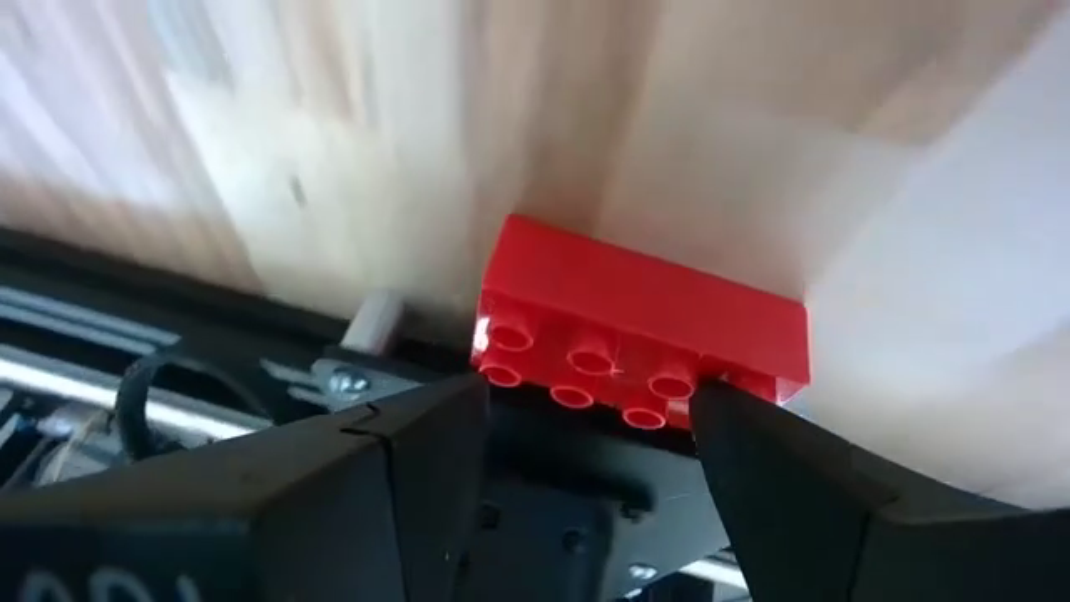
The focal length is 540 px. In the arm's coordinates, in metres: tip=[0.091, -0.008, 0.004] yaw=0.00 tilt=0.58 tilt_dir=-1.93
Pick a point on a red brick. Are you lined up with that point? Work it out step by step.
Red brick: pixel (644, 340)
Spot straight below the gripper: (591, 395)
Gap right in the image ≈ 0.008 m
Gap up in the image ≈ 0.019 m
Image right, in the arm's axes = (cos(yaw), sin(yaw)) = (cos(0.00), sin(0.00)) = (1.000, 0.000)
Image up, in the arm's axes = (-sin(yaw), cos(yaw)) = (0.000, 1.000)
Move = gap right · image right + gap up · image up = 0.008 · (1.000, 0.000) + 0.019 · (0.000, 1.000) = (0.008, 0.019) m
New position = tip + move = (0.091, -0.008) + (0.008, 0.019) = (0.099, 0.011) m
Length of the move = √(0.008² + 0.019²) = 0.021 m
Lined up (within 0.02 m)? 0.021 ≥ 0.02, so no
